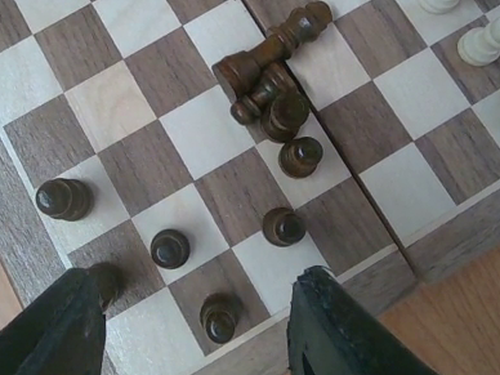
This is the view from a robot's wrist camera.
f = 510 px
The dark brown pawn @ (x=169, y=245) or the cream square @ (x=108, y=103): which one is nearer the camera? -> The dark brown pawn
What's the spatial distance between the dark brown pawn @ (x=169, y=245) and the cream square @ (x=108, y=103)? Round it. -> 7 centimeters
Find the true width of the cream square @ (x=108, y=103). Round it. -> 3 centimeters
